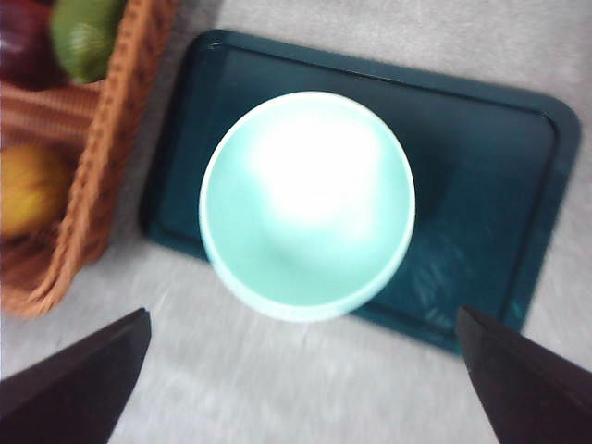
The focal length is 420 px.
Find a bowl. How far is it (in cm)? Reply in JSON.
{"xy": [305, 203], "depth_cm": 27.6}
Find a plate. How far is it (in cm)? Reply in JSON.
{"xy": [491, 185], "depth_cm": 25.4}
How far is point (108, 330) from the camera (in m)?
0.106
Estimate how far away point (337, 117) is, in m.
0.235
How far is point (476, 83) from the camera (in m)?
0.257
